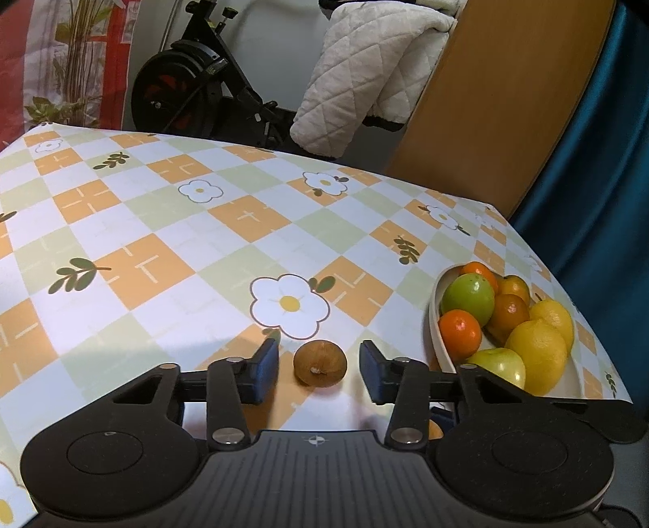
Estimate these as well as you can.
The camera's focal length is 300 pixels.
As seen in the photo, which lies farther from the camera: point <525, 167> or point <410, 193>?
=> Point <525, 167>, by depth.
As seen in the photo, which lies farther from the camera: point <170, 137> or point <507, 156>?
=> Point <507, 156>, by depth.
As seen in the photo, which lies farther from the camera: point <549, 370> or point <425, 38>?
=> Point <425, 38>, by depth.
Judging from the image, how far is point <507, 156> from point <198, 213>?
=> About 24.0 inches, straight-line.
Point <425, 38> and point <410, 193>: distance?
=> About 20.1 inches, straight-line.
How far into the scene is point <198, 213>, counting from the camera?
=> Depth: 9.4 inches.
What's the as-the-crow-flies distance from point <170, 137> to point <549, 370>?
=> It comes to 18.1 inches.
